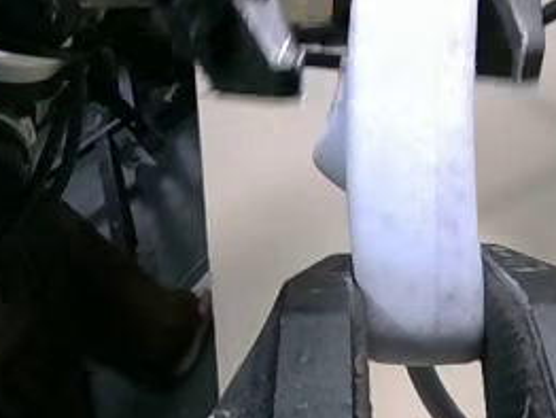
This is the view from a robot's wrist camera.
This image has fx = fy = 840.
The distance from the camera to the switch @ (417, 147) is 9cm.
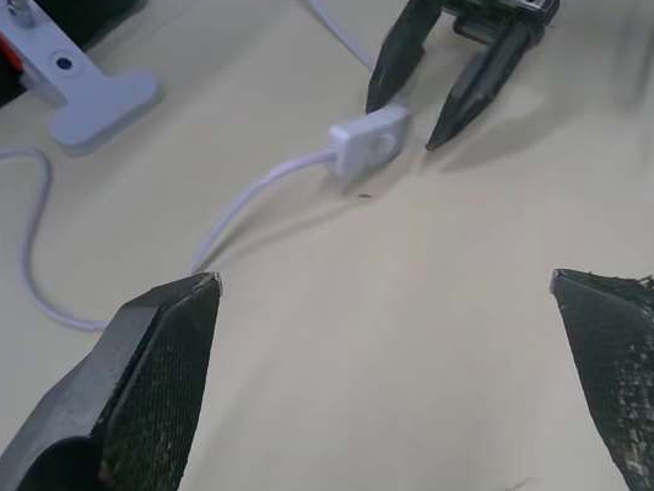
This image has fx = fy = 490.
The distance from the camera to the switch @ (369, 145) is 25cm.
